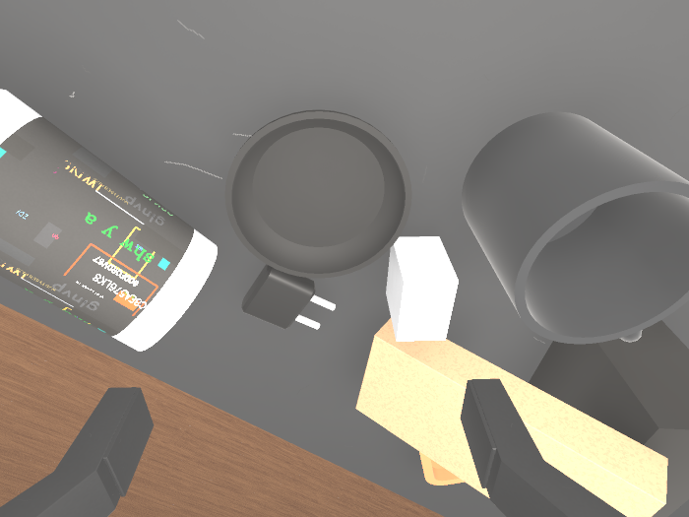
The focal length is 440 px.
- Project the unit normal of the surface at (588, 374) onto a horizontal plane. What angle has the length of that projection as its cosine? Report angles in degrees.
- 0 degrees.
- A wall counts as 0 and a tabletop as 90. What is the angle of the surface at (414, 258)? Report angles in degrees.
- 0 degrees.
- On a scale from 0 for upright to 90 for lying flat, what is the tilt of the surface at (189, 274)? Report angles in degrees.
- 29 degrees.
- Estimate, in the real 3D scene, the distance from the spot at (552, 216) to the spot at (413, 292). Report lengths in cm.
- 8 cm.
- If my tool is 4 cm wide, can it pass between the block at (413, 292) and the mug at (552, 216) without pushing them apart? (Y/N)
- N.
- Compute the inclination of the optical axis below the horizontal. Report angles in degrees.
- 54 degrees.
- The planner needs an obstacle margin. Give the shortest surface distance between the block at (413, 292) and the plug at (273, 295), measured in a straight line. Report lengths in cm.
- 3 cm.
